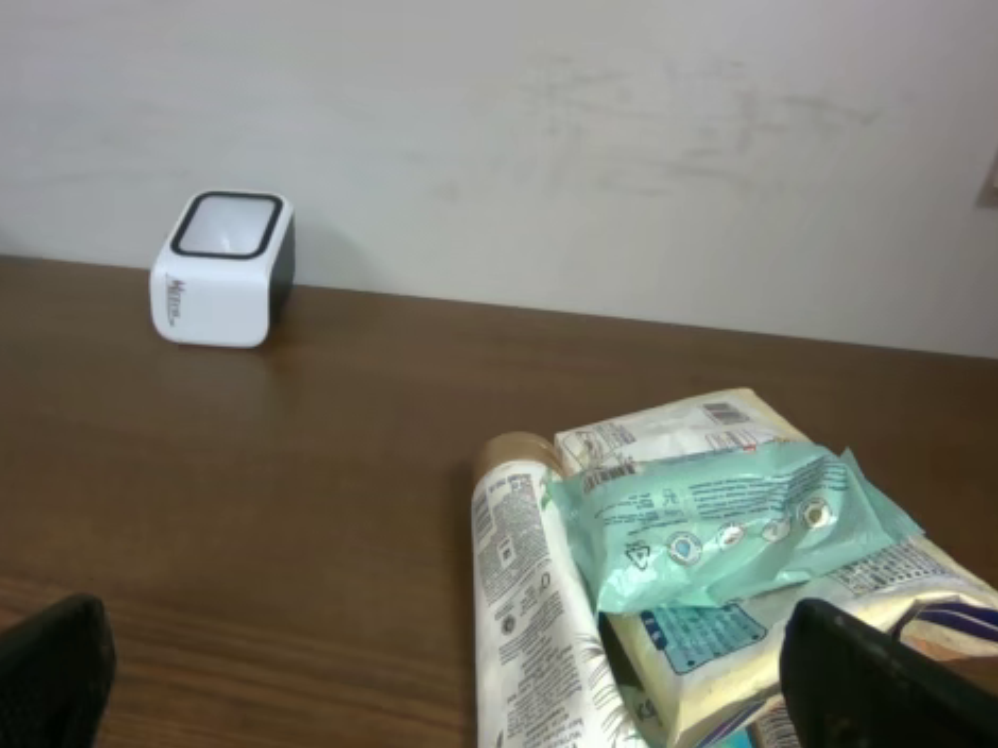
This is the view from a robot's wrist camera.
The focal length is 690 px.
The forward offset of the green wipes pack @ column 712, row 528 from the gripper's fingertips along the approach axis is 141 millimeters.
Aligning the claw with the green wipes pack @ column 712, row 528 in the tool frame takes 100 millimeters to the right and 87 millimeters down.
